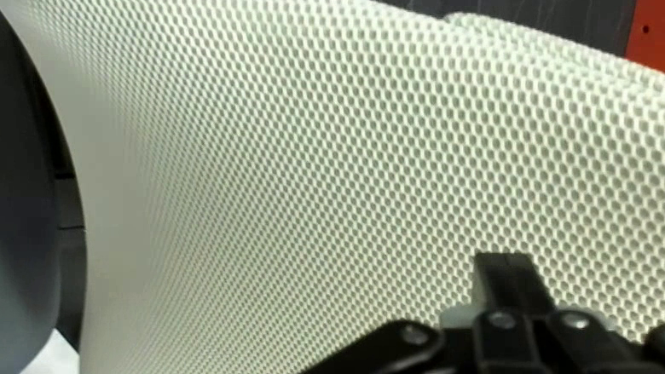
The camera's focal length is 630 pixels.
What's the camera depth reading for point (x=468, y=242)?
I'd say 19.8 cm.
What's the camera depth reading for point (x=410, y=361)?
I'd say 11.1 cm.
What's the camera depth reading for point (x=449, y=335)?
I'd say 12.8 cm.
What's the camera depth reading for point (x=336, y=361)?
I'd say 11.1 cm.
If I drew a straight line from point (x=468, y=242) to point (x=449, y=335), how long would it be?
7.4 cm
